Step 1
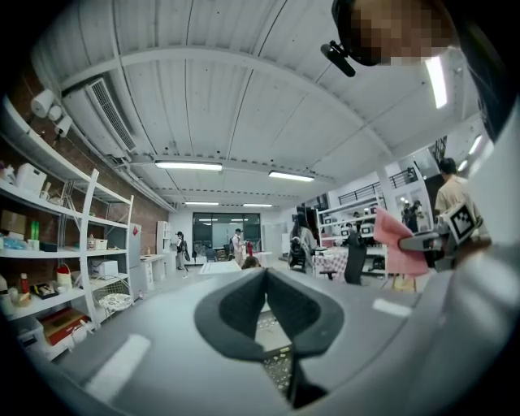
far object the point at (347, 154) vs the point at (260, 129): the point at (347, 154)
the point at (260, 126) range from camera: 1.7 metres
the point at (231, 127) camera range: 1.7 metres
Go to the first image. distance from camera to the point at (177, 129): 1.5 metres
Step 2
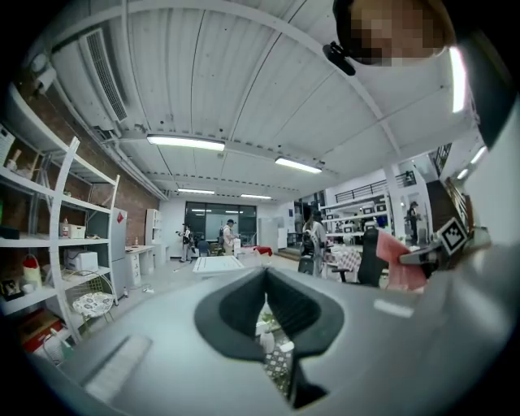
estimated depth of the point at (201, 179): 3.6 metres
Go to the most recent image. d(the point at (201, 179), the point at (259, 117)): 2.8 metres
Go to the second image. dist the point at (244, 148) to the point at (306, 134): 1.2 metres
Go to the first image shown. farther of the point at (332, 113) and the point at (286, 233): the point at (286, 233)
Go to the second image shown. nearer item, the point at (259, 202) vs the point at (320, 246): the point at (320, 246)
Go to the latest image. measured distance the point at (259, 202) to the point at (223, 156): 3.2 metres
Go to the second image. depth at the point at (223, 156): 2.6 metres
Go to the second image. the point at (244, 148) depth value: 2.2 metres
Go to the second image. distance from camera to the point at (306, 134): 2.0 metres
